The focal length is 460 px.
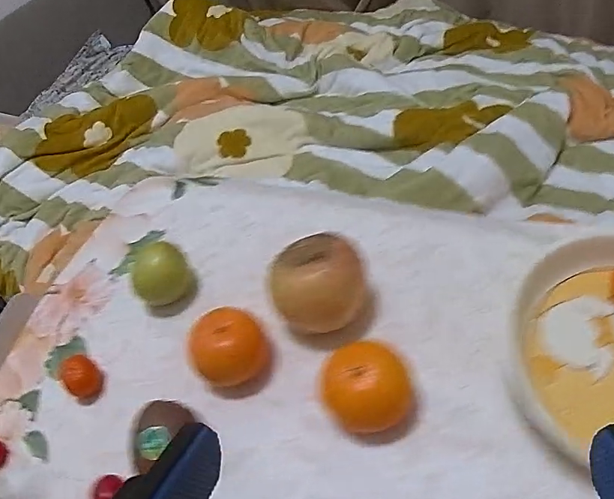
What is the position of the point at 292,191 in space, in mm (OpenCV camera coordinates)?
(-16, -59, 471)

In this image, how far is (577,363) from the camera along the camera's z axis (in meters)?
0.27

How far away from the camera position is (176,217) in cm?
47.9

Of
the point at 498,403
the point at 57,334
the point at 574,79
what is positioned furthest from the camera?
the point at 574,79

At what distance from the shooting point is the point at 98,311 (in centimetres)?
41.4

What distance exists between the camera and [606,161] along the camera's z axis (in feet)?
2.21

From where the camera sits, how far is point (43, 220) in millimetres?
899

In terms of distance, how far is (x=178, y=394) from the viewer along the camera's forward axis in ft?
1.09

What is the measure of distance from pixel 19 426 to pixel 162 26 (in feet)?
3.60

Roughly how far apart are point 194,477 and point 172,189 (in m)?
0.46

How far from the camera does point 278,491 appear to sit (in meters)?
0.26

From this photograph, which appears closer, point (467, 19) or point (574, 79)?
point (574, 79)

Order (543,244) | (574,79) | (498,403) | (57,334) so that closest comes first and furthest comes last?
(498,403)
(543,244)
(57,334)
(574,79)

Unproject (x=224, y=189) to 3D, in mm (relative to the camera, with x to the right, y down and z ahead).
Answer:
(-90, -65, 493)

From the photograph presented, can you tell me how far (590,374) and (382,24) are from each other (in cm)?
111.4

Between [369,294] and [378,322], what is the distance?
0.03 metres

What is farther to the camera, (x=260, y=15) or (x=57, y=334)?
(x=260, y=15)

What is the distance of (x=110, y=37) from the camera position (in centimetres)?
143.1

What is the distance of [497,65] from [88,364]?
989 mm

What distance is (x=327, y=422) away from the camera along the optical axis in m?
0.29

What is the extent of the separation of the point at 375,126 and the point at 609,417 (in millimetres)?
658

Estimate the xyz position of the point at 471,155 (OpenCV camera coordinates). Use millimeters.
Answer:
(228, -138, 619)

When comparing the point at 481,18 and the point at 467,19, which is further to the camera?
the point at 481,18
